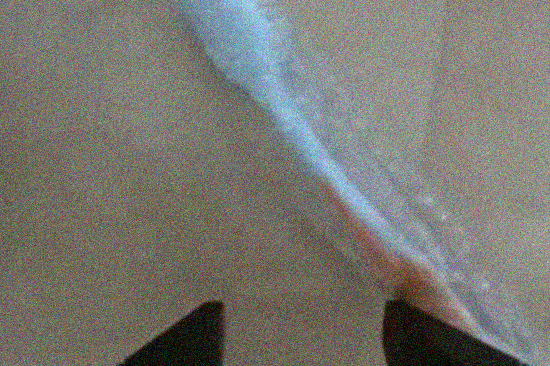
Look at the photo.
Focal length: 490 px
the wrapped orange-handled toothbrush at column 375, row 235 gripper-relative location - 1.8 centimeters to the right; 1.4 centimeters up; 1.5 centimeters forward.
